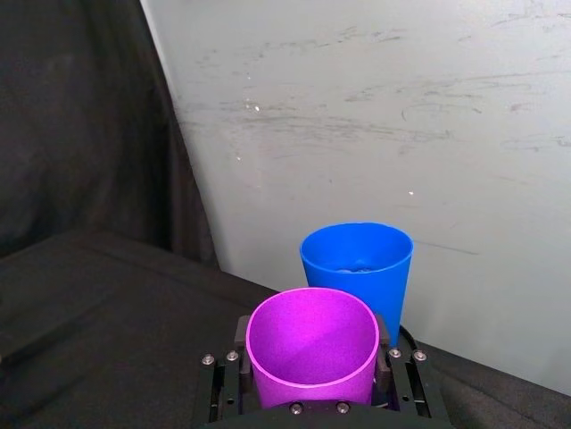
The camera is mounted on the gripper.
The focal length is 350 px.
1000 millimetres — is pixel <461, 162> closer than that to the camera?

Yes.

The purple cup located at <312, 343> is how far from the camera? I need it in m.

0.162 metres.

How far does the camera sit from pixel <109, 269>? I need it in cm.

57.6 centimetres.

